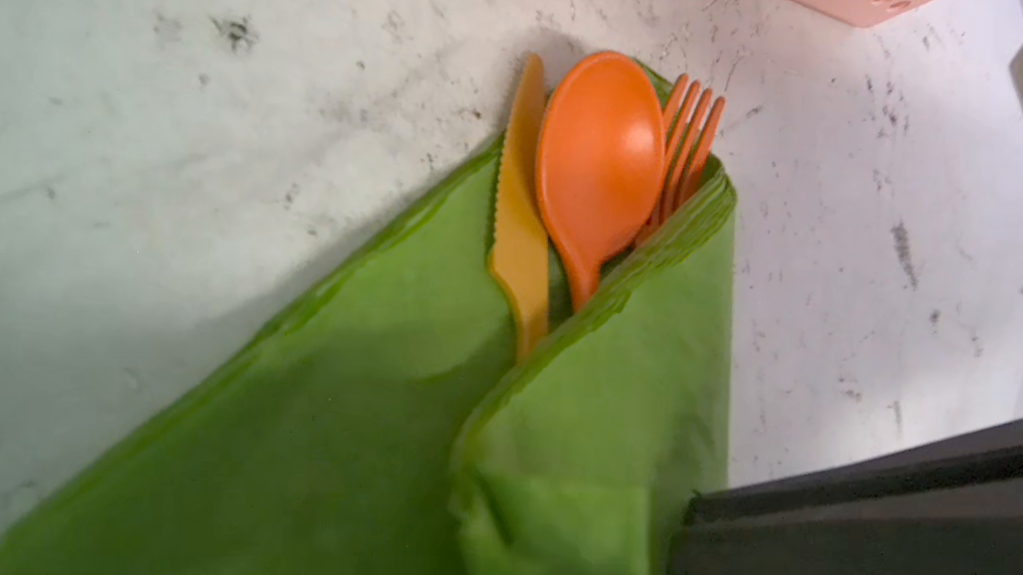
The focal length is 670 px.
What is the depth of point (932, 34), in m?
0.378
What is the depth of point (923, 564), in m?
0.106
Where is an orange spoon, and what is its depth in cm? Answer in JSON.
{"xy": [602, 135], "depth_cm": 15.3}
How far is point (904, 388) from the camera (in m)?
0.258
